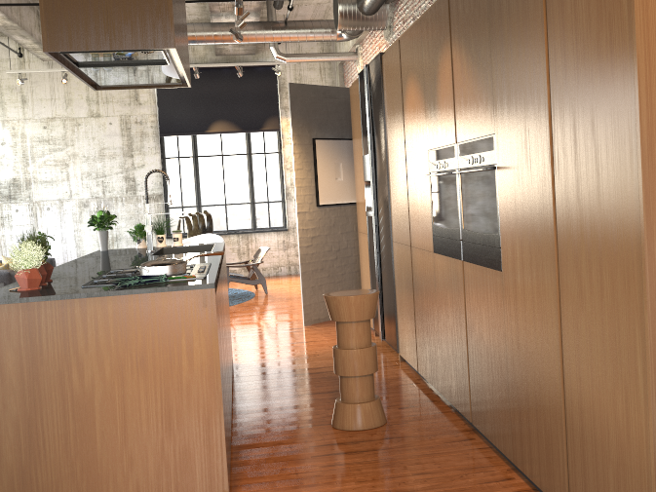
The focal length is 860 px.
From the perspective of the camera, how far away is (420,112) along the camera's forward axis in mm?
6789

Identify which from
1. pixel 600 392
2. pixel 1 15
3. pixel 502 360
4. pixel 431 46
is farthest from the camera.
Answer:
pixel 1 15

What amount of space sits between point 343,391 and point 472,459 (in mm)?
1255

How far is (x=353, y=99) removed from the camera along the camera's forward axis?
10.5m

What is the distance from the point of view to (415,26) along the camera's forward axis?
6.75 m

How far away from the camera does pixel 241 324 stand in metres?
11.7

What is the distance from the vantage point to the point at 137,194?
18117mm

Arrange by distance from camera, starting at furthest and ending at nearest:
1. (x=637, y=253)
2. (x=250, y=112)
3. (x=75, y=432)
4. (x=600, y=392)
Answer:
1. (x=250, y=112)
2. (x=75, y=432)
3. (x=600, y=392)
4. (x=637, y=253)

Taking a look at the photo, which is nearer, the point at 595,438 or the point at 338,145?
the point at 595,438

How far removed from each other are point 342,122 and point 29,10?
6.66 m

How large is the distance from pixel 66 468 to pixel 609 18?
11.3 ft

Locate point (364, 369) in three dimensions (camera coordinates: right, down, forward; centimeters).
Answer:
(26, 88, 619)

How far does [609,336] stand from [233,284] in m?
14.0

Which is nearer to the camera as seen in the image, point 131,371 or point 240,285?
point 131,371

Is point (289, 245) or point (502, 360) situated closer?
point (502, 360)

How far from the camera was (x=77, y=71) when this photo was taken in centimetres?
542

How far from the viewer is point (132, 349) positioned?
4608 mm

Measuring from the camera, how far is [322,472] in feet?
17.5

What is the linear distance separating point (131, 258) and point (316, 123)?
4770 millimetres

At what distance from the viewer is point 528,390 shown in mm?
4596

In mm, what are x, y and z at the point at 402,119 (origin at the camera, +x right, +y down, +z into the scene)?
(652, -1114, 7555)

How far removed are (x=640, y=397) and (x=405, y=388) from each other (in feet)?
13.7

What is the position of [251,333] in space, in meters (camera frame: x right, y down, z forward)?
(-0.94, 1.09, 10.89)
